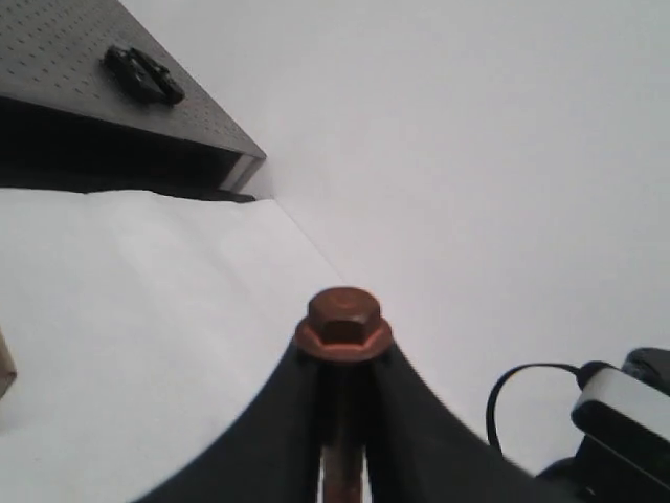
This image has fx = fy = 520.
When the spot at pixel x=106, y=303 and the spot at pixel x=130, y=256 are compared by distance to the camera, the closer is the spot at pixel x=106, y=303.
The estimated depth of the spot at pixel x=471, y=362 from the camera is 725 millimeters.
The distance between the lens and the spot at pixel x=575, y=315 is 666 millimeters.
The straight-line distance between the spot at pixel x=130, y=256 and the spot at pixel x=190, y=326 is 89 millimeters.
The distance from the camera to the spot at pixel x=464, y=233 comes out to 725 millimeters.
